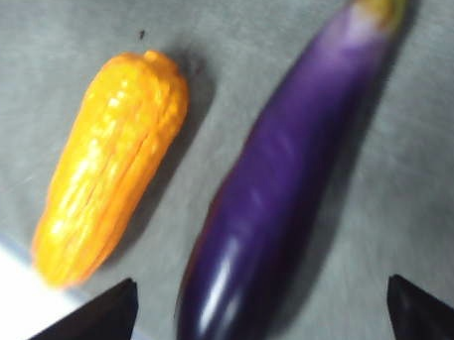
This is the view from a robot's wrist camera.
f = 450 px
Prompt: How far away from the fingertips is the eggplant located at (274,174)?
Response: 6.7 centimeters

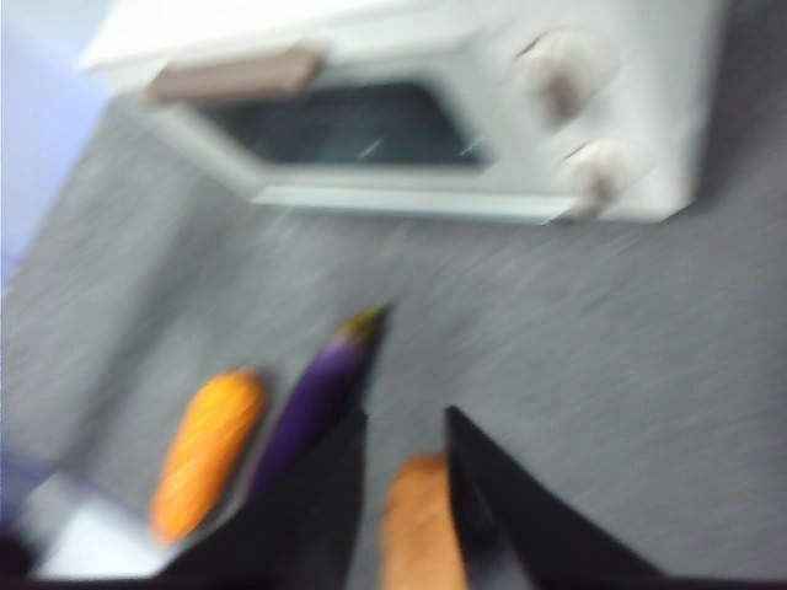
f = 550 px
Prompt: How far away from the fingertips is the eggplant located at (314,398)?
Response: 26.5 centimeters

